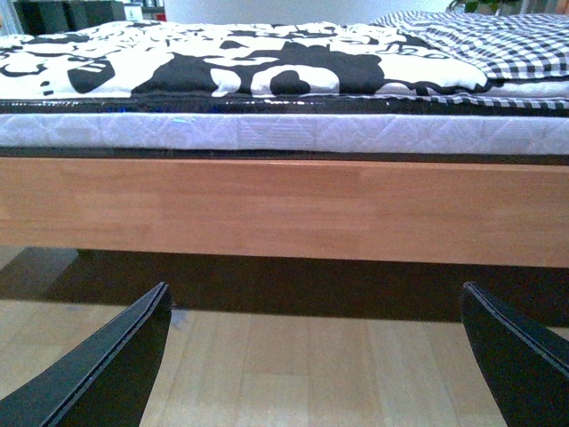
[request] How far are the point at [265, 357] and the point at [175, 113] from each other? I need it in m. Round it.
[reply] roughly 0.48 m
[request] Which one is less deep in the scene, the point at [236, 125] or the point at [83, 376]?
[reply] The closer one is the point at [83, 376].
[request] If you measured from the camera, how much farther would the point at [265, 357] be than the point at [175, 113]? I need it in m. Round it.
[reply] Depth difference is 0.20 m.
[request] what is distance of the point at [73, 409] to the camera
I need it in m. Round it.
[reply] 0.06 m or so.
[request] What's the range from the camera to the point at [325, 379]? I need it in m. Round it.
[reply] About 0.65 m.
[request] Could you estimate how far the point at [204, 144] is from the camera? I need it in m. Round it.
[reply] Approximately 0.51 m.
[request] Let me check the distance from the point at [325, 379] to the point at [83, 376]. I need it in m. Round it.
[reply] Just about 0.66 m.
